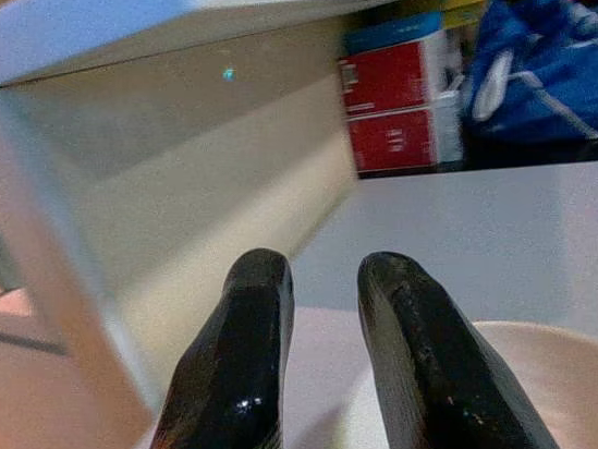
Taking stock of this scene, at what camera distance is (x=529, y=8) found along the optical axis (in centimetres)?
69.1

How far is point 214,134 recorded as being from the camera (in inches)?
18.67

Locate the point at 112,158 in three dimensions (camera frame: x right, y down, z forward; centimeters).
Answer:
(-15.2, -5.4, 36.1)

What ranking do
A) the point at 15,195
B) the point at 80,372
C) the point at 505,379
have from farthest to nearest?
the point at 80,372
the point at 15,195
the point at 505,379

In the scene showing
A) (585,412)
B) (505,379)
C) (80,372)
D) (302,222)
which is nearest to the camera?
(505,379)

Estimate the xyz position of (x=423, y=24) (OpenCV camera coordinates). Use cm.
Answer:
(19.6, -31.5, 71.2)

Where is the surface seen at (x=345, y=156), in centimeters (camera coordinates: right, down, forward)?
(8.1, -11.7, 77.3)

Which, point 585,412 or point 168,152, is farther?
point 168,152

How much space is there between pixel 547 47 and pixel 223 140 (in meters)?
0.538

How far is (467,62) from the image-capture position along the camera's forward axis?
0.738 meters

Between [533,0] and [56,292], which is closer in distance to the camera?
[56,292]

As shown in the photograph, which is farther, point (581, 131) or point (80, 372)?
point (581, 131)

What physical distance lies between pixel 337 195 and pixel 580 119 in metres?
0.377

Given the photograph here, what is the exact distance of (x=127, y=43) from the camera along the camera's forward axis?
257mm

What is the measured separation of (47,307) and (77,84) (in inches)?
7.30

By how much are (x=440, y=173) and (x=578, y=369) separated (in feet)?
1.660

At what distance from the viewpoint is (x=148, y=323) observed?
38.5 cm

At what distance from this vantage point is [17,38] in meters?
0.257

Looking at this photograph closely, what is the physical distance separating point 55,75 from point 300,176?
36.9 cm

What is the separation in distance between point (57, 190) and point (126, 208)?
61 mm

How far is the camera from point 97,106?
0.350 metres

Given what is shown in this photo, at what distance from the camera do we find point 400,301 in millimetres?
74

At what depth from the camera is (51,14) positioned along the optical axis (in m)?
0.239
